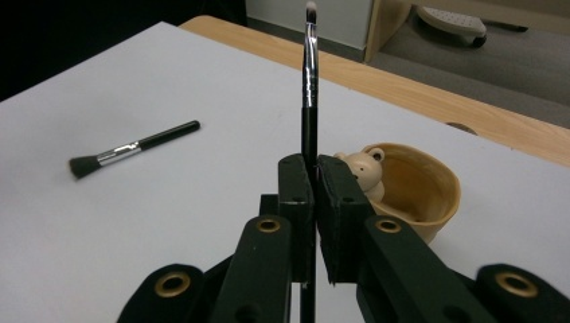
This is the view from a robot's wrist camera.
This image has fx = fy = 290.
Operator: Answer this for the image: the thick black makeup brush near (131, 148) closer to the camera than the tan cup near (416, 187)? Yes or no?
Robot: No
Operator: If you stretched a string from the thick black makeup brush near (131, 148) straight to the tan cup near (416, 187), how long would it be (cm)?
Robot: Around 30.1 centimeters
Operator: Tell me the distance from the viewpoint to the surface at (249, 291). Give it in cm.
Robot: Around 5.1 centimeters
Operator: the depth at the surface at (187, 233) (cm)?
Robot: Around 27.0 centimeters
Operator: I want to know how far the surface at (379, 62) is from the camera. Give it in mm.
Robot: Around 1538 millimeters
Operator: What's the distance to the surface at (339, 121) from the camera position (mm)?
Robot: Around 359 millimeters
